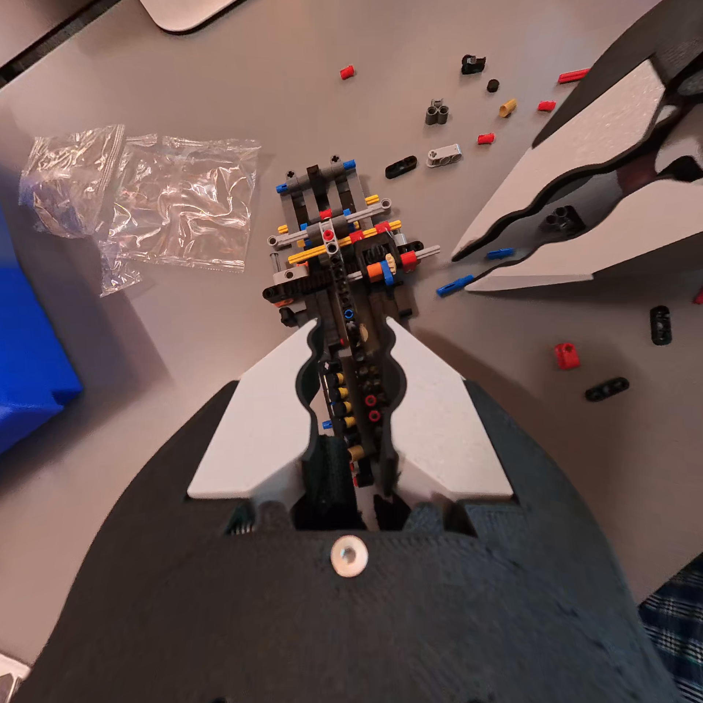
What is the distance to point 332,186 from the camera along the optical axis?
202mm

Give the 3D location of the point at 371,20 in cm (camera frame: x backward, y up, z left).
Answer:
(-23.3, 26.1, -1.6)

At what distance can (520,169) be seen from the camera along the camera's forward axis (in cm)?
14.4

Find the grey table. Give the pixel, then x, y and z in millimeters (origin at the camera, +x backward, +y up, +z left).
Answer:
(190, 380), at (-201, -20, 110)

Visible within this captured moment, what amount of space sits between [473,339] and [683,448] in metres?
0.127

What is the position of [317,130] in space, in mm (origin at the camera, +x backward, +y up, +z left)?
(-222, 166, 26)

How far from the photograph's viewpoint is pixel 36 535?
0.194 meters

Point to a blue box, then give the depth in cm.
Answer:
[26,361], 17.7 cm

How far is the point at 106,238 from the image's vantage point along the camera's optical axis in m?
0.222

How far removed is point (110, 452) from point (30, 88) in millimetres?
322

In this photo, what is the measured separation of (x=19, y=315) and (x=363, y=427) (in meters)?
0.237

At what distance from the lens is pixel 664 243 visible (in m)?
0.116

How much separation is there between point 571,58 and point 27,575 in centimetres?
51.0

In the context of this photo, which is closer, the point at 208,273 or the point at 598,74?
the point at 598,74

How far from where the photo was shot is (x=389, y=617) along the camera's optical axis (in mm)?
43

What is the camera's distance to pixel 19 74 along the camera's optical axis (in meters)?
0.264

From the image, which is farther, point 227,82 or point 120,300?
point 227,82

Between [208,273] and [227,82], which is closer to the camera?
[208,273]

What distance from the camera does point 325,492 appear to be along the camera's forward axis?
81 mm
